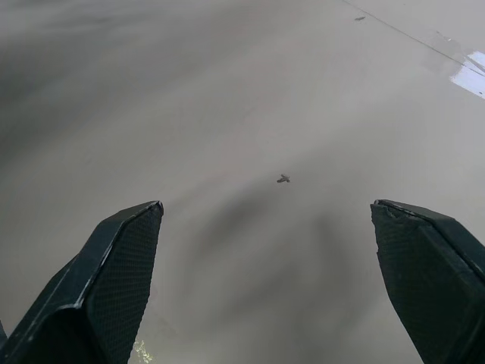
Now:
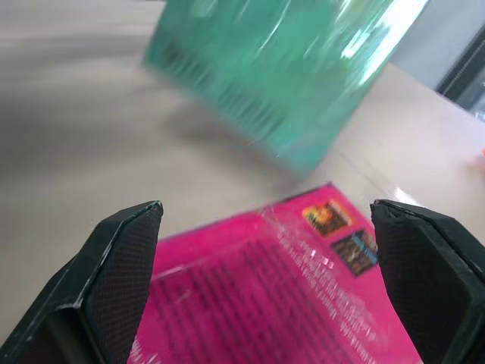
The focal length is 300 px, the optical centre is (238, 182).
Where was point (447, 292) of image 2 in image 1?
on the gripper
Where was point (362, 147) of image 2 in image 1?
[433, 11]
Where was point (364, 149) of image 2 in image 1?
[435, 13]
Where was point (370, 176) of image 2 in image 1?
[453, 47]
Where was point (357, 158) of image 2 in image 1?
[429, 27]
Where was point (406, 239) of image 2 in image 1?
on the gripper
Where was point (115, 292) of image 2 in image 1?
on the gripper
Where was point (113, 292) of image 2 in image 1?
on the gripper
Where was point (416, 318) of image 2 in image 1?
on the gripper
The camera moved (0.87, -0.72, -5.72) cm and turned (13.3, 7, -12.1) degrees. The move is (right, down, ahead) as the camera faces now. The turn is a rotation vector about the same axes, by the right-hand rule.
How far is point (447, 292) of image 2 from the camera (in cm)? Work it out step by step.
Match in image 1: it moves with the camera, so can't triangulate
Estimated depth ~ 6.2 cm
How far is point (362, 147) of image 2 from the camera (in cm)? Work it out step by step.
Match in image 1: (433, 11)
Lens distortion: small
Without the rotation = (433, 11) rotated by (-13.3, -7, 12.1) degrees = (392, 135)
Parallax in x = 392 - 362 = 30 px
Pixels from centre = 392 - 238 = 154 px
Depth = (focal length * move right - pixels from centre * move ahead) / parallax = (300 * 0.87 - 154 * (-5.72)) / 30 = (261 - (-880.88)) / 30 = 1141.88 / 30 = 38.1 cm
